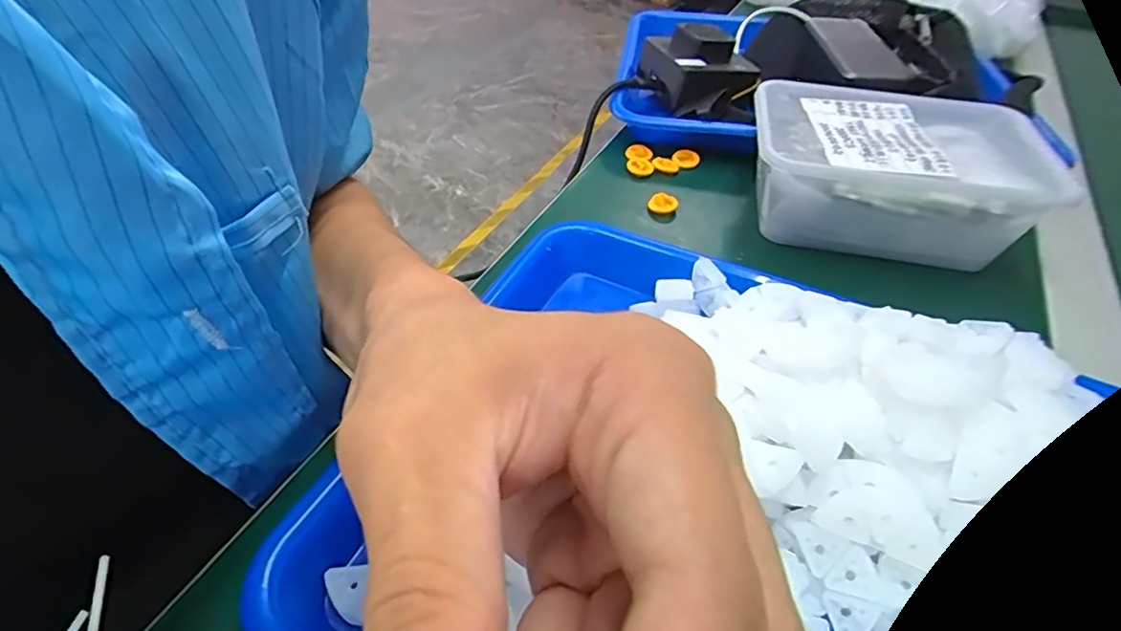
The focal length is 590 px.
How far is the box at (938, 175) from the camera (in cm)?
37.7
